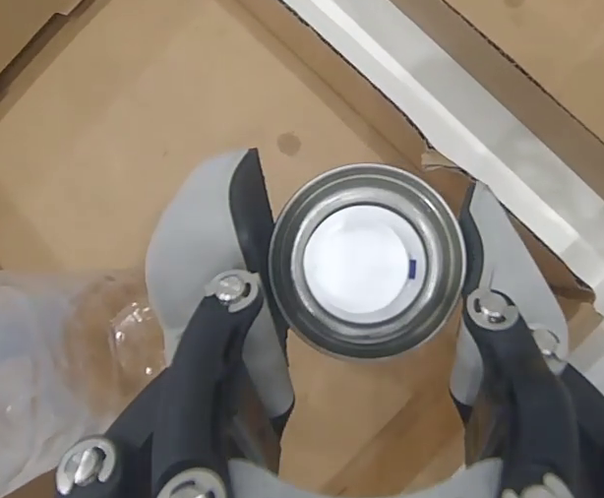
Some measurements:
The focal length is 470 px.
With the spot at <112, 445> set to zero depth, the spot at <23, 247> sits at 19.8 cm.
Depth-wise, of the spot at <365, 416> and the spot at <245, 203>, the nearer is the spot at <245, 203>.
The spot at <144, 27> has a depth from the camera of 25.9 cm.
The spot at <391, 112> is at a depth of 16.6 cm.
The estimated depth of the spot at <31, 76> from the camera is 27.8 cm.
